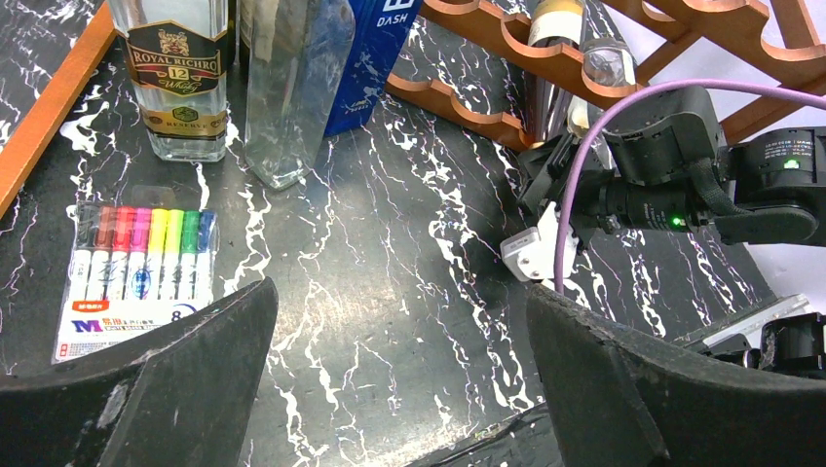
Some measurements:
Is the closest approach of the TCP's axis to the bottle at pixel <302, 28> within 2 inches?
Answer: No
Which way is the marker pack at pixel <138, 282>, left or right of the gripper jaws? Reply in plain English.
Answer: That's left.
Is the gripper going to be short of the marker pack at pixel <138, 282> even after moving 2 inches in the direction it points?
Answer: Yes
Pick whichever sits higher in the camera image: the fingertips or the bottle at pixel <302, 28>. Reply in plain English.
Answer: In the camera image, the bottle at pixel <302, 28> appears higher than the fingertips.
